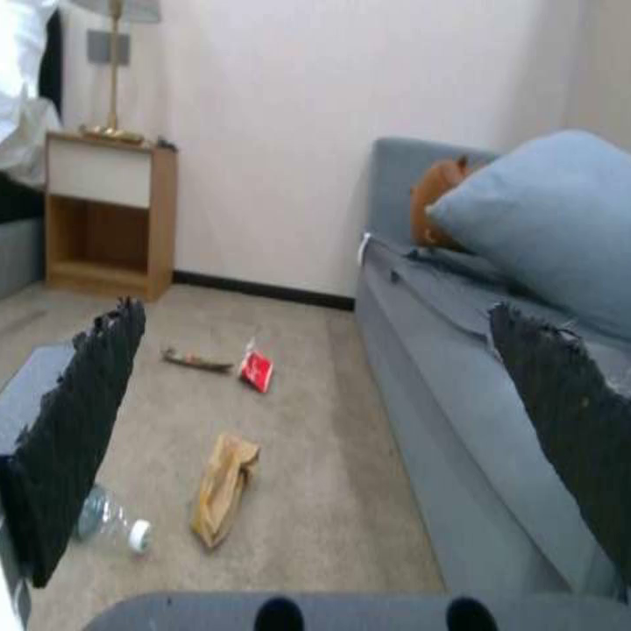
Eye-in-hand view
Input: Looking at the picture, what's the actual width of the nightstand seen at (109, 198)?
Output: ~47.2 centimeters
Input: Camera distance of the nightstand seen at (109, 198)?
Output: ~154.1 centimeters
